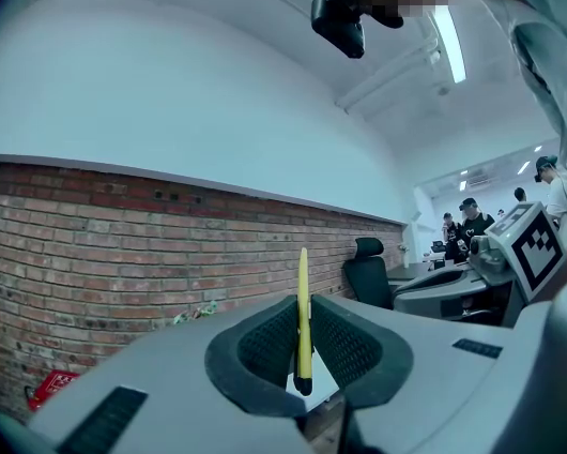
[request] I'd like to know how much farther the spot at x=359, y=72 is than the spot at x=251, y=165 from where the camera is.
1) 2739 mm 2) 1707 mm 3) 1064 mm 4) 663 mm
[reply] 4) 663 mm
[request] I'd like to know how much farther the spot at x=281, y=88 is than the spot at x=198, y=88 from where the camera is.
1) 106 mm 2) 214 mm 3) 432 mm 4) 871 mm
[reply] 3) 432 mm
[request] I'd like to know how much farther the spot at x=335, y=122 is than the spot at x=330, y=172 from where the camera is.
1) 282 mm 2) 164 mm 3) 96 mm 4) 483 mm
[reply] 1) 282 mm
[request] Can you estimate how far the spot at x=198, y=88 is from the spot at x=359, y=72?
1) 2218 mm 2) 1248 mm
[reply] 1) 2218 mm
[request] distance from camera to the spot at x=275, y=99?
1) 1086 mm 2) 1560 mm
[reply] 1) 1086 mm
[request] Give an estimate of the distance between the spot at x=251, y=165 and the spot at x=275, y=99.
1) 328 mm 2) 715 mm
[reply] 2) 715 mm
